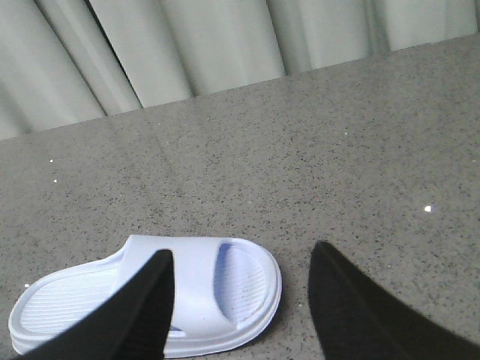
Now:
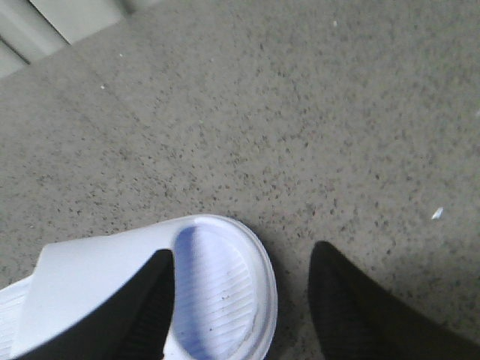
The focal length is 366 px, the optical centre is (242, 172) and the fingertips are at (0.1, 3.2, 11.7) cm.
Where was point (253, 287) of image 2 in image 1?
[265, 284]
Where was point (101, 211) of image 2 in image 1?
[157, 229]
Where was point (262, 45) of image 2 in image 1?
[292, 138]
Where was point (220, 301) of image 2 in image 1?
[241, 293]
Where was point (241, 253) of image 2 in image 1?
[261, 264]
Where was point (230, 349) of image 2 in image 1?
[244, 318]
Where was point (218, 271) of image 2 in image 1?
[242, 274]
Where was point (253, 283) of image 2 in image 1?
[266, 281]
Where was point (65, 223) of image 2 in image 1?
[127, 233]
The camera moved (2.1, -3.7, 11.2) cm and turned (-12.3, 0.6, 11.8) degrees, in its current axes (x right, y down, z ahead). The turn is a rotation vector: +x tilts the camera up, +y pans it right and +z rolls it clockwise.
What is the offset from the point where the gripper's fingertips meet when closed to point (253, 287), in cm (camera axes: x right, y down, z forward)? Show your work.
Same point in image 1: (265, 284)
Lens distortion: small
Corrected for the turn = (265, 284) rotated by (12.3, -0.6, -11.8) degrees = (274, 196)
Parallax in y = 196 - 287 = -91 px
Pixels from centre = 196 - 172 = 24 px
Depth = (focal length · move down - pixels from centre · move ahead) / parallax = (366 · (-3.7) - 24 · 11.2) / (-91) = (-1354.2 - 268.8) / (-91) = -1623 / (-91) = 17.8 cm
Right of the camera = (x - centre x) · depth / focal length = (253 - 242) · 17.8 / 366 = 0.5 cm
Down from the camera = (y - centre y) · depth / focal length = (287 - 172) · 17.8 / 366 = 5.6 cm
From the fingertips = (right, down, depth) - fingertips = (0.5, 5.6, 17.8) - (0.1, 3.2, 11.7) = (0.4, 2.4, 6.1) cm
Would closing now pinch that exact spot? no
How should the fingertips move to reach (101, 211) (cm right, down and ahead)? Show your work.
Same point in image 1: (157, 229)
Lens distortion: small
Corrected for the turn = (157, 229) rotated by (12.3, -0.6, -11.8) degrees = (160, 167)
Parallax in x = 160 - 101 = 59 px
Pixels from centre = 160 - 242 = -82 px
Depth = (focal length · move right - pixels from centre · move ahead) / parallax = (366 · 2.1 - (-82) · 11.2) / 59 = (768.6 - (-918.4)) / 59 = 1687 / 59 = 28.6 cm
Right of the camera = (x - centre x) · depth / focal length = (101 - 242) · 28.6 / 366 = -11.0 cm
Down from the camera = (y - centre y) · depth / focal length = (211 - 172) · 28.6 / 366 = 3.0 cm
From the fingertips = (right, down, depth) - fingertips = (-11.0, 3.0, 28.6) - (0.1, 3.2, 11.7) = (-11.1, -0.2, 16.9) cm
Would closing now pinch that exact spot? no
